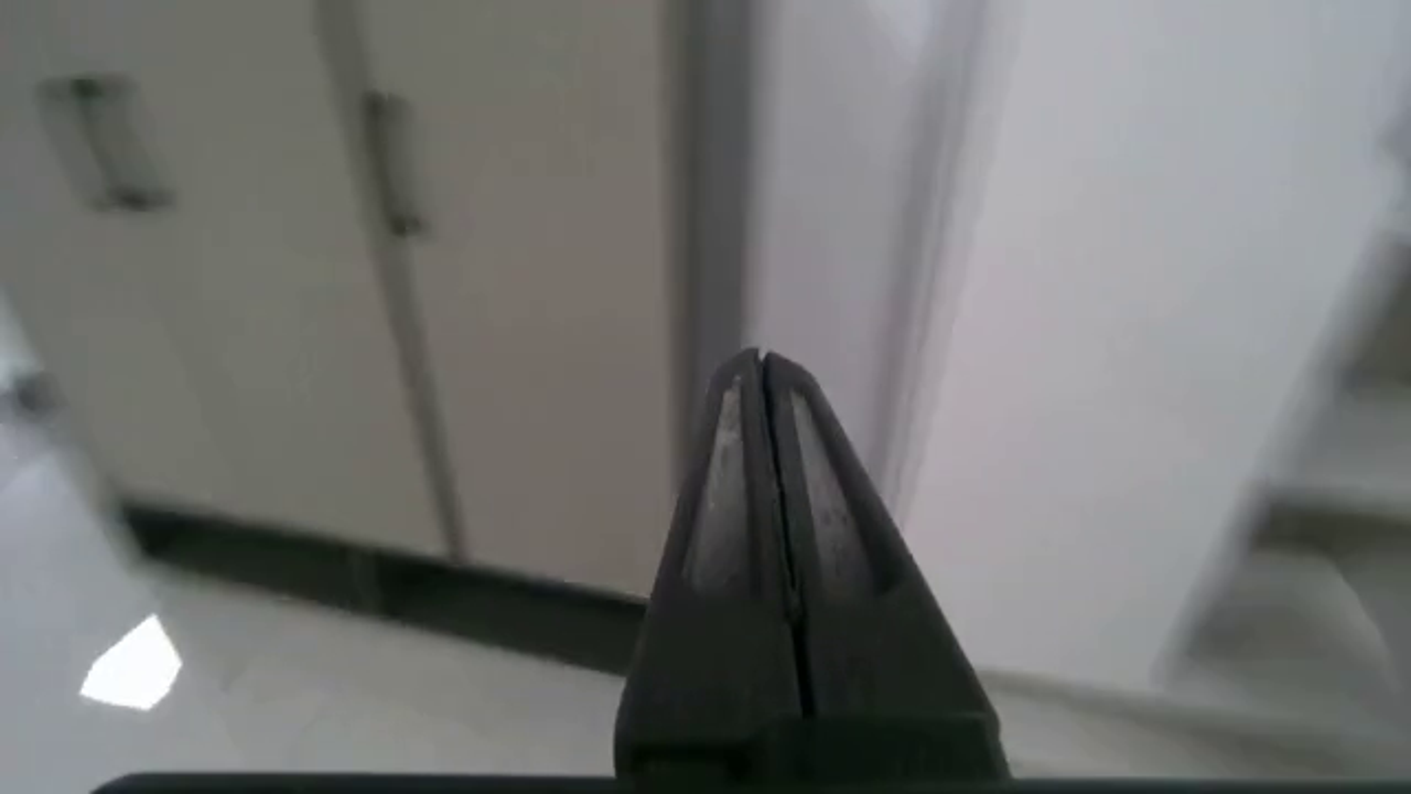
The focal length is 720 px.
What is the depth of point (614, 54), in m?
0.49
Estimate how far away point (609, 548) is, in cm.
74.8
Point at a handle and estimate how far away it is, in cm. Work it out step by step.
Pixel: (384, 106)
Edge pixels: (383, 93), (403, 238)
Size in the image = sqrt((403 - 383)^2 + (238 - 93)^2) = 146 px
Actual size ≈ 11.2 cm
Depth = focal length * actual size / size in the image = 720 * 11.2 / 146 = 55.2 cm
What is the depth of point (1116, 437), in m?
0.55
